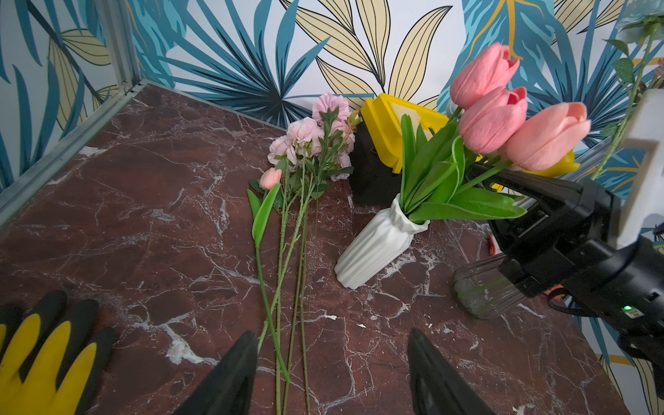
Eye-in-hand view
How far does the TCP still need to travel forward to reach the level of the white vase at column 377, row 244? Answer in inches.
Around 7.7 inches to go.
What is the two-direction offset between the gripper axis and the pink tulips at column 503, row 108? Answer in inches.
Move the gripper 4.7 inches right and 2.9 inches up.
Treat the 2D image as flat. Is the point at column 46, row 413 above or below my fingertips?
In the 2D image, the point at column 46, row 413 is below the fingertips.
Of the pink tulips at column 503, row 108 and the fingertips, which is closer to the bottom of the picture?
The fingertips are closer to the bottom edge than the pink tulips at column 503, row 108.
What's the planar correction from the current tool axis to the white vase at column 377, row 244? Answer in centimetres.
The alignment correction needed for the white vase at column 377, row 244 in the gripper's frame is 6.2 centimetres right and 9.7 centimetres down.
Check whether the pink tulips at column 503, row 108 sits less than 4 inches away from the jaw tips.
no
